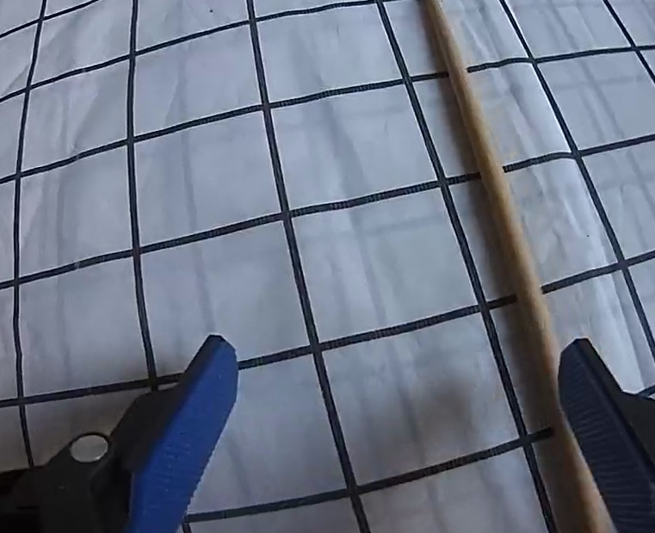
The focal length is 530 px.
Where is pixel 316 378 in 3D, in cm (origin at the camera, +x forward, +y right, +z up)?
(13.7, -0.3, -2.9)

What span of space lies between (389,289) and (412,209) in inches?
0.98

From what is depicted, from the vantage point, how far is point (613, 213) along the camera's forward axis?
0.145 metres

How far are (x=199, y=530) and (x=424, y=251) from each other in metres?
0.100

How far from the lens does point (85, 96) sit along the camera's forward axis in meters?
0.172

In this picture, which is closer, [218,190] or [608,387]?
[608,387]

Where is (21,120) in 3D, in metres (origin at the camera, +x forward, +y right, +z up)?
(0.171, -0.119, 0.051)

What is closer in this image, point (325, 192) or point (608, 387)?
point (608, 387)

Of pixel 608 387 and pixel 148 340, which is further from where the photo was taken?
pixel 148 340

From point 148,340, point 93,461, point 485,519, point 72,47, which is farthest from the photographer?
point 72,47

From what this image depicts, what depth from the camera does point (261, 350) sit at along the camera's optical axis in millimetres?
140

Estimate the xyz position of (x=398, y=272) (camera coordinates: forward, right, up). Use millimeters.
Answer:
(145, 19, -2)

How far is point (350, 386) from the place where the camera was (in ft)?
0.446

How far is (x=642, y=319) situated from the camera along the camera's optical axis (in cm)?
13.5

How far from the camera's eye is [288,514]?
12.7cm

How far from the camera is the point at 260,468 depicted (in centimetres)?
13.1

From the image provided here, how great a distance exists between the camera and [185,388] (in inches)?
4.01

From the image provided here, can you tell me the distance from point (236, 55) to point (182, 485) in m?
0.138

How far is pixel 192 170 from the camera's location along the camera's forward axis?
158 mm

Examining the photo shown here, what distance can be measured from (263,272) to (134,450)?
7.2 centimetres

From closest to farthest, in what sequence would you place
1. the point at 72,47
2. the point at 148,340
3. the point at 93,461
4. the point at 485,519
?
1. the point at 93,461
2. the point at 485,519
3. the point at 148,340
4. the point at 72,47

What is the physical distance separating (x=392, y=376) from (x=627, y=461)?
7.0 cm

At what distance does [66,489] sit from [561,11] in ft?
0.691
